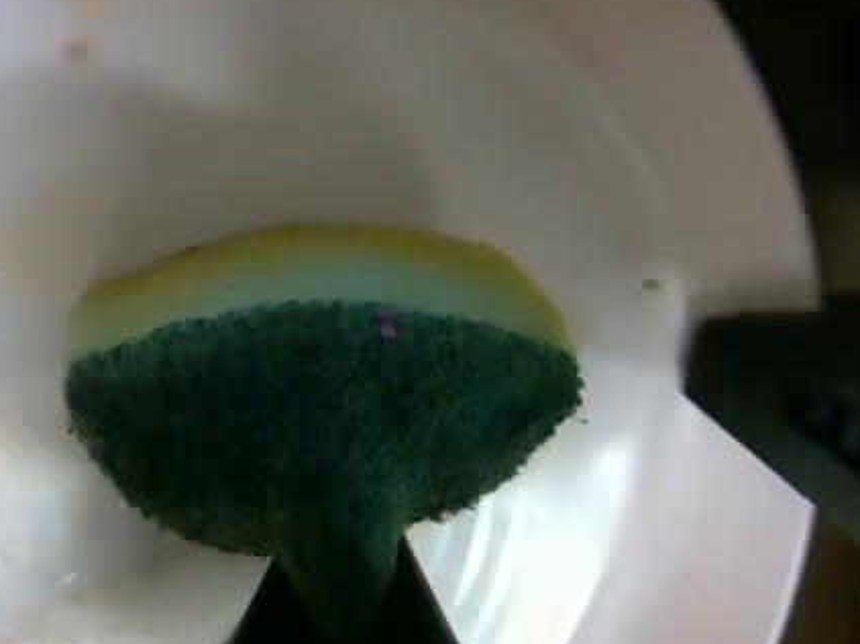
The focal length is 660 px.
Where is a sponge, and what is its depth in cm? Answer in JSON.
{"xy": [323, 371], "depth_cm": 7.9}
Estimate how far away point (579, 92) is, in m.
0.096
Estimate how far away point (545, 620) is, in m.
0.119
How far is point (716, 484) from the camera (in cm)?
12.5
